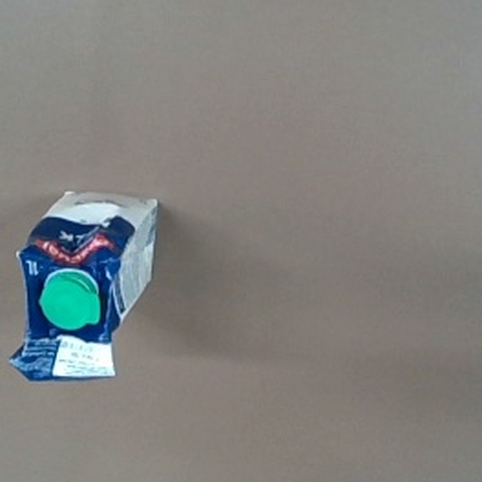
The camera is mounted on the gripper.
| camera depth of the green cap at pixel (72, 303) | 16in |
